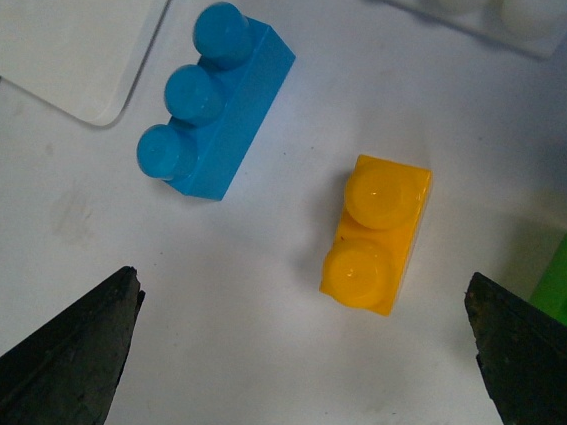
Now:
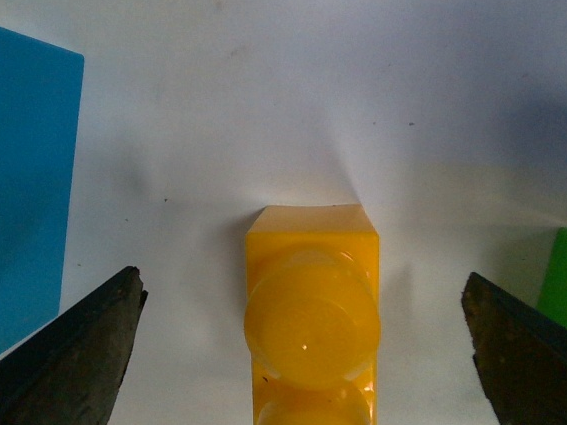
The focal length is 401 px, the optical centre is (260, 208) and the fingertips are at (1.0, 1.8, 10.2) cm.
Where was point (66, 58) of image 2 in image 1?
[288, 55]
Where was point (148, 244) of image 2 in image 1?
[292, 171]
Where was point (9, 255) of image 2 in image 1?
[222, 145]
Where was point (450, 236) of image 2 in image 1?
[487, 217]
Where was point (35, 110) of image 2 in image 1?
[266, 75]
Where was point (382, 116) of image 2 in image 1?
[462, 130]
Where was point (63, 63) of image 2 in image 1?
[286, 57]
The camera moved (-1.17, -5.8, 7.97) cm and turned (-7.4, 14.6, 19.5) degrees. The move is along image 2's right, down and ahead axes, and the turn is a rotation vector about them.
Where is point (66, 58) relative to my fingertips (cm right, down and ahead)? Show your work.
Same point in image 1: (288, 55)
Lens distortion: small
Without the rotation = (288, 55) rotated by (7.4, -14.6, -19.5) degrees = (117, 4)
Shift in y = 4 − 58 = -54 px
Pixels from centre = 4 − 208 = -204 px
Depth = (focal length × move down − pixels from centre × move ahead) / shift = (401 × (-5.8) − (-204) × 7.97) / (-54) = (-2325.8 − (-1625.88)) / (-54) = -699.92 / (-54) = 13.0 cm
Right of the camera = (x − centre x) × depth / focal length = (66 − 260) × 13.0 / 401 = -6.3 cm
Down from the camera = (y − centre y) × depth / focal length = (58 − 208) × 13.0 / 401 = -4.9 cm
From the fingertips = (right, down, depth) − fingertips = (-6.3, -4.9, 13.0) − (1.0, 1.8, 10.2) = (-7.3, -6.7, 2.8) cm
If I closed now, would that point be between the fingertips? no
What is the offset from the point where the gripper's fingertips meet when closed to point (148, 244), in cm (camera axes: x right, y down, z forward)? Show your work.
Same point in image 1: (292, 171)
Lens distortion: small
Without the rotation = (292, 171) rotated by (7.4, -14.6, -19.5) degrees = (167, 126)
Shift in y = 126 − 244 = -118 px
Pixels from centre = 126 − 208 = -82 px
Depth = (focal length × move down − pixels from centre × move ahead) / shift = (401 × (-5.8) − (-82) × 7.97) / (-118) = (-2325.8 − (-653.54)) / (-118) = -1672.26 / (-118) = 14.2 cm
Right of the camera = (x − centre x) × depth / focal length = (148 − 260) × 14.2 / 401 = -4.0 cm
Down from the camera = (y − centre y) × depth / focal length = (244 − 208) × 14.2 / 401 = 1.3 cm
From the fingertips = (right, down, depth) − fingertips = (-4.0, 1.3, 14.2) − (1.0, 1.8, 10.2) = (-5.0, -0.5, 4.0) cm
If I closed now, would that point be between the fingertips? no
